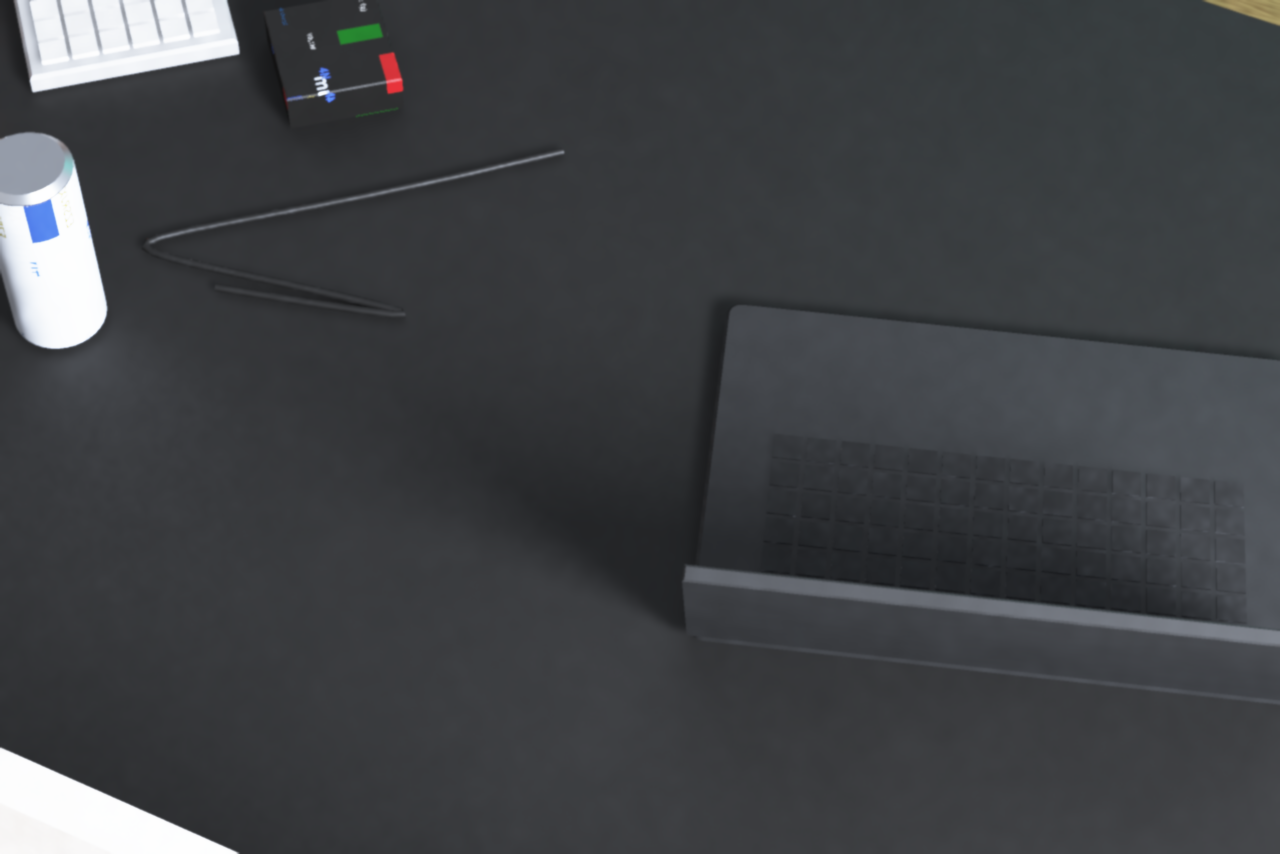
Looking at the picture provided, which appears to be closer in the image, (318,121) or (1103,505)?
(1103,505)

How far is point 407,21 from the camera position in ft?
5.499

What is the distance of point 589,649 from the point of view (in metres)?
1.404

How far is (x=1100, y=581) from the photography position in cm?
142.2

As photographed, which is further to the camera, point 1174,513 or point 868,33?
point 868,33

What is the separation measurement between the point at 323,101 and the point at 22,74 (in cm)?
19.7

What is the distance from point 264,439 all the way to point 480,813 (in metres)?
0.269

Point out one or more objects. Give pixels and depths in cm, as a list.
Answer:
- laptop (993, 503): 145.0 cm

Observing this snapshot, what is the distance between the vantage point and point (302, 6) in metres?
1.645

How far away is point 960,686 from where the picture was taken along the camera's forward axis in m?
1.395

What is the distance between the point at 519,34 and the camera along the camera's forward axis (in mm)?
1671

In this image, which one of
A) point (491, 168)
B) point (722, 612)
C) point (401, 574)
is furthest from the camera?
point (491, 168)

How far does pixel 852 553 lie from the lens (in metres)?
1.429

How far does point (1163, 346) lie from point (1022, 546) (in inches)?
7.08

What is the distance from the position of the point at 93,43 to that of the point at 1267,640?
2.758ft

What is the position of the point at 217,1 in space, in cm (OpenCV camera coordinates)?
(-26.9, -27.1, 166.3)

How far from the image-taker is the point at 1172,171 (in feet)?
5.298

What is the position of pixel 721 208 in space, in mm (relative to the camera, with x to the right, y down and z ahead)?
(50, -133, 1589)
